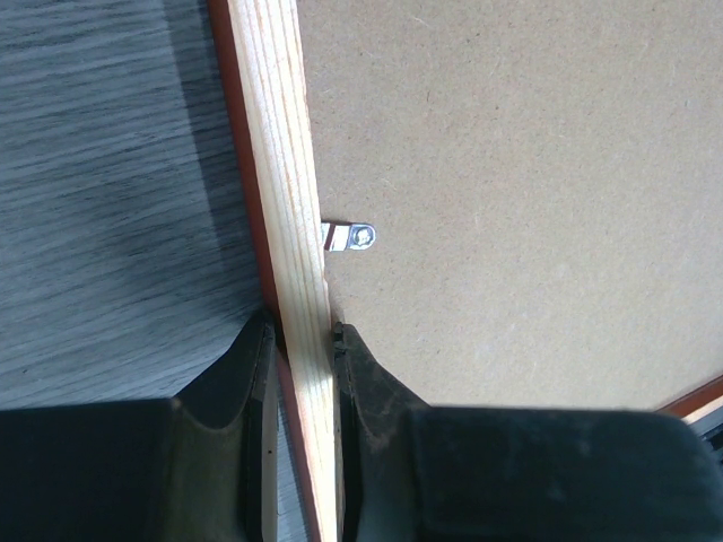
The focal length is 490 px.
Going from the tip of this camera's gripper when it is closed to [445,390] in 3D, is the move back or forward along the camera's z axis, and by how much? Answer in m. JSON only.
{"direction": "forward", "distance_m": 0.052}

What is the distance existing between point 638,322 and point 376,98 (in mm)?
192

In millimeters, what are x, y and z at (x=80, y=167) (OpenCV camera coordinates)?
(-63, -23, 104)

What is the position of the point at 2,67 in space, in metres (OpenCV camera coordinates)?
(-0.070, -0.040, 0.089)

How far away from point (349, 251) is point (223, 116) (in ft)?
0.176

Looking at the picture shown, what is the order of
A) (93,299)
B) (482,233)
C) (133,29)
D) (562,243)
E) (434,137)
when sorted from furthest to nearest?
(562,243), (482,233), (434,137), (93,299), (133,29)

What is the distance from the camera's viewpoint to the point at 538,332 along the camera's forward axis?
21.1 centimetres

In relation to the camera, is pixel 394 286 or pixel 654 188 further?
pixel 654 188

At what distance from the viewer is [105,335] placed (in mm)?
126

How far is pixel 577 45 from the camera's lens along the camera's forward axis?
153 mm

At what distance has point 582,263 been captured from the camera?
204 millimetres

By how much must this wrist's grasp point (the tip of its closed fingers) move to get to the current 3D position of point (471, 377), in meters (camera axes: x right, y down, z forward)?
(0.061, 0.025, 0.056)

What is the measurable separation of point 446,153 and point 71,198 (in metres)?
0.102

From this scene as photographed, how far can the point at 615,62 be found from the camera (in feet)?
0.535

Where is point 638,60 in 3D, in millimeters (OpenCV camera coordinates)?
(91, -70, 168)

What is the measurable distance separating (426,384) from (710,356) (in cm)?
22.5

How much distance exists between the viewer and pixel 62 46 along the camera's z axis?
0.092 meters

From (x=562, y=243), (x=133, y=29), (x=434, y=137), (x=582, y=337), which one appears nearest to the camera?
(x=133, y=29)

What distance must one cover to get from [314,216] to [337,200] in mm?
13

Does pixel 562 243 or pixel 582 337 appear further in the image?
pixel 582 337

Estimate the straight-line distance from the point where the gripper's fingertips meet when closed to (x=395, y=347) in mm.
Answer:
39

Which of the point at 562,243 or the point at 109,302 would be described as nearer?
the point at 109,302

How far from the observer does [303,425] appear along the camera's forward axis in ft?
0.518

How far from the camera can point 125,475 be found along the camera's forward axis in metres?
0.030

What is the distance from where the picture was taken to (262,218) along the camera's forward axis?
0.122 m

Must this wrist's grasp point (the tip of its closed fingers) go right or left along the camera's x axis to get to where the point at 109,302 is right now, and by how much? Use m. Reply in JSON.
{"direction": "left", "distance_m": 0.050}

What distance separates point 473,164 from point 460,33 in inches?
1.51
